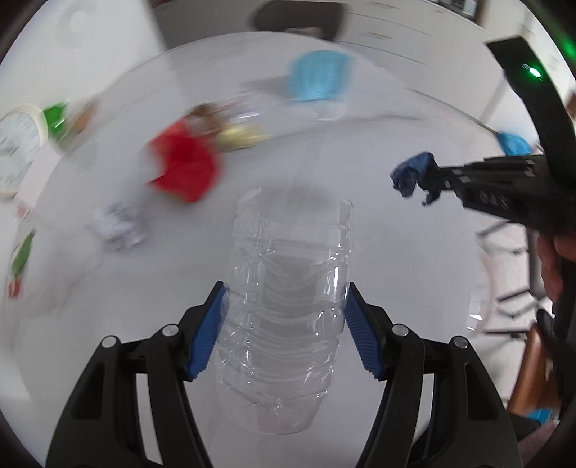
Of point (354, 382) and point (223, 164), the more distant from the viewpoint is point (223, 164).
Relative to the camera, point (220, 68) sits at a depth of 38.3 cm.
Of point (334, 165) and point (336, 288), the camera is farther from point (334, 165).
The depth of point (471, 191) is 10.3 cm.
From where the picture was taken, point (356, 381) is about 16.7 cm away.
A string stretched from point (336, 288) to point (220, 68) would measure 51.0 cm.
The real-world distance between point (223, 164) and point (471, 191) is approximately 26.4 cm.
